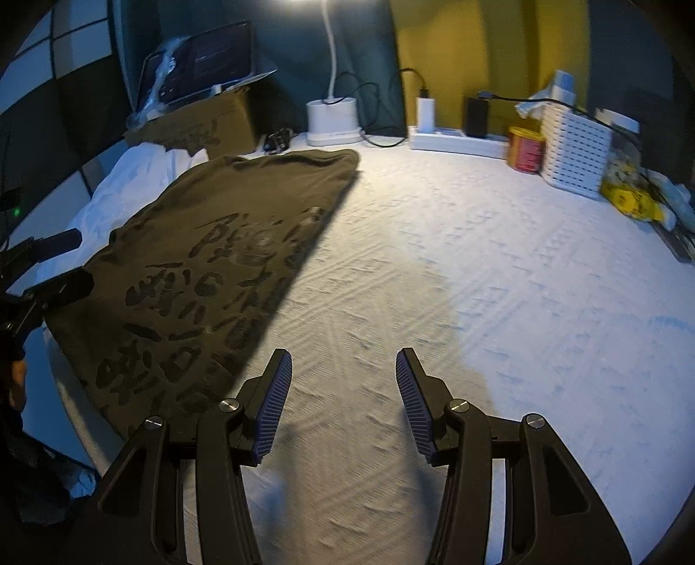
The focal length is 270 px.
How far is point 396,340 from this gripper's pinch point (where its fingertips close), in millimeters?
36

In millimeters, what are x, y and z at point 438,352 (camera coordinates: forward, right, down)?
(139, 53, 37)

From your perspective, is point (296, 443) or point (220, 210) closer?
point (296, 443)

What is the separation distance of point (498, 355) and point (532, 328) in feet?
0.109

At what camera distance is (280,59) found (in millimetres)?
363

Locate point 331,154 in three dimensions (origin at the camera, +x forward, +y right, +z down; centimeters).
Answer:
(30.3, -1.5, -16.1)

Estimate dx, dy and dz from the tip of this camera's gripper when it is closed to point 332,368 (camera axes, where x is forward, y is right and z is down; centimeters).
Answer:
(1.3, -0.7, 0.9)

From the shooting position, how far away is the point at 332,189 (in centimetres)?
24.6

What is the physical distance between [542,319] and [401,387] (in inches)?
4.28

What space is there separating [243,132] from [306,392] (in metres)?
0.446

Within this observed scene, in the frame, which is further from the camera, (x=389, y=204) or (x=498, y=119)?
(x=498, y=119)

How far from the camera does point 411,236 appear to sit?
214 mm

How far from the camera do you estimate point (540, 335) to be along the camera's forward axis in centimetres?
13.1

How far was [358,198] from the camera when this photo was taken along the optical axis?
26.7cm

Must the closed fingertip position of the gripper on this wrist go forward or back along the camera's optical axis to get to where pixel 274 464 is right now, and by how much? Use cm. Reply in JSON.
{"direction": "back", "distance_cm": 2.3}

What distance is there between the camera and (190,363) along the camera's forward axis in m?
0.136

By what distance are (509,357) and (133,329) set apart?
0.253 m

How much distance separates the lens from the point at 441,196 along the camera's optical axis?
25.7cm

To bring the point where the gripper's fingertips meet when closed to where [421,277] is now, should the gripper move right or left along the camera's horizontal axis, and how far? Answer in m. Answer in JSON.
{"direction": "right", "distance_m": 0.052}

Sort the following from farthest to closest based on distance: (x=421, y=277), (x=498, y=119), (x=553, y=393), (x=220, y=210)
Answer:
(x=498, y=119) > (x=220, y=210) > (x=421, y=277) > (x=553, y=393)

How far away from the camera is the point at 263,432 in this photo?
0.072 meters

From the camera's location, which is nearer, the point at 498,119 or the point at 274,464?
the point at 274,464

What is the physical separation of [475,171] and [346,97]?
0.282 meters

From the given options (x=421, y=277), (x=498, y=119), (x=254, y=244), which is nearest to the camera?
(x=421, y=277)

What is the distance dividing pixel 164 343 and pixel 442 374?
6.80 inches

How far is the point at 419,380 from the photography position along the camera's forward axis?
0.091 m

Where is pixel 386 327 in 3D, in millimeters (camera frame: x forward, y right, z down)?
(156, 25, 25)
